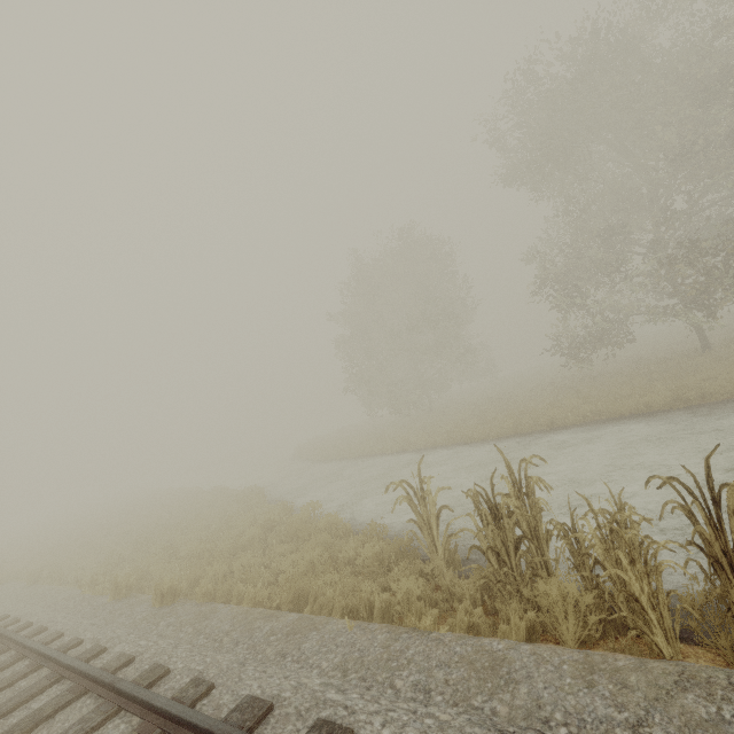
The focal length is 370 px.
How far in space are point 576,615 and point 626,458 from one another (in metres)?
7.08

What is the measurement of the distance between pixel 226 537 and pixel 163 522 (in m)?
9.13

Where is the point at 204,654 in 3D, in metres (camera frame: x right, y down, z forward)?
(-2.13, 3.78, 4.83)

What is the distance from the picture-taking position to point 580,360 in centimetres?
1920

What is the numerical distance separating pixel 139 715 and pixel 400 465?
44.2ft

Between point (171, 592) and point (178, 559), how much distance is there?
4463mm

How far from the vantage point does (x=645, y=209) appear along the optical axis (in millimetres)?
18969

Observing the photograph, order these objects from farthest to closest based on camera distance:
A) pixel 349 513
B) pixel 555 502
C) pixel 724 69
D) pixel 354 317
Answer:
pixel 354 317, pixel 724 69, pixel 349 513, pixel 555 502

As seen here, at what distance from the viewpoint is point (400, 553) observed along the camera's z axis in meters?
6.66

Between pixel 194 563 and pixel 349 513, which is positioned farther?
pixel 349 513

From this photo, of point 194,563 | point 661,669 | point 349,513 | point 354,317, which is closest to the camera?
point 661,669

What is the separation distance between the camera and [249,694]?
364cm

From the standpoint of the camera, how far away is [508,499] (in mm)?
4676

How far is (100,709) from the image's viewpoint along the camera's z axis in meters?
4.11

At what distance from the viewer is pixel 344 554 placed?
7332 millimetres

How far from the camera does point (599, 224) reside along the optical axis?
2203 centimetres

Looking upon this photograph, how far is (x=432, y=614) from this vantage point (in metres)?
4.76

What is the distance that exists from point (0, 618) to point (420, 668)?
11.1 m

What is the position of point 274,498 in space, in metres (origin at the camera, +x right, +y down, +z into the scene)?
(-4.42, 6.29, 17.58)

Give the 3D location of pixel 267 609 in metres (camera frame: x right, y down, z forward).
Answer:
(-1.60, 3.92, 5.93)

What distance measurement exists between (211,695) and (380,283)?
26929mm

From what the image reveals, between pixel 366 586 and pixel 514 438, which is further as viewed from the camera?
pixel 514 438
